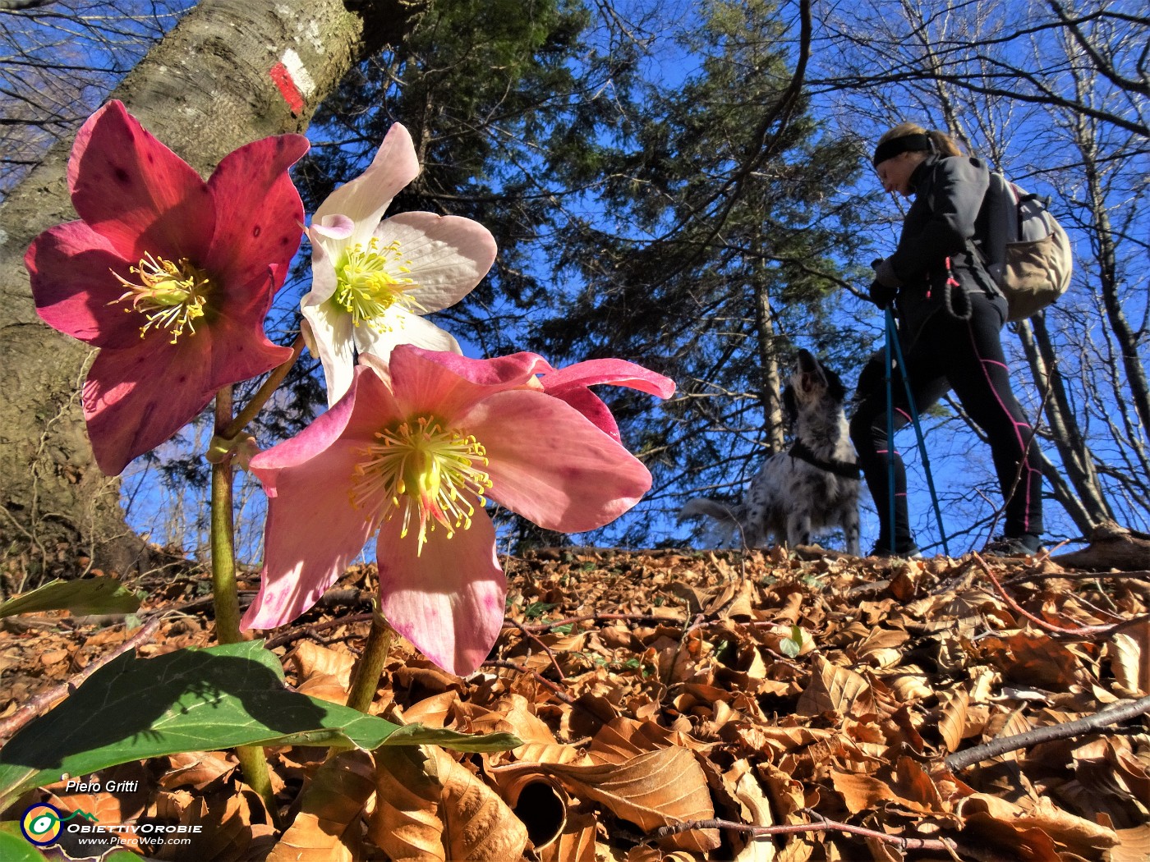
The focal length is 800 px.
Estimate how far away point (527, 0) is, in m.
4.496
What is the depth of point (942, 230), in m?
2.742
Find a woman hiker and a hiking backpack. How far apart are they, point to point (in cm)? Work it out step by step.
Woman hiker: at (945, 337), depth ≈ 279.1 cm
Hiking backpack: at (1023, 249), depth ≈ 306.1 cm
Offset in the image plane ≈ 56.3 cm
Depth offset = 306.1 - 279.1 = 27.0 cm
Total distance = √(offset in the image plane² + depth offset²) = √(56.3² + 27.0²) = 62.4 cm
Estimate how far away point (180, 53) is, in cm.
185.9
